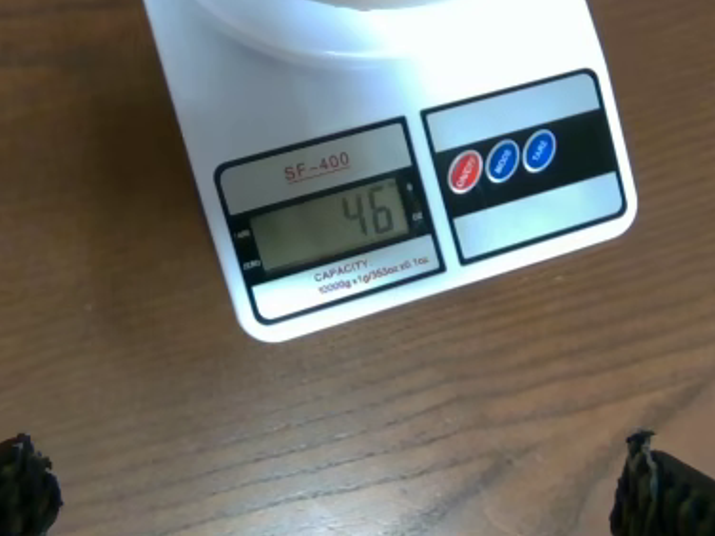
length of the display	0.05 m.
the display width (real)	0.02 m.
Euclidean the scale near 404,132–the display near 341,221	0.04 m.
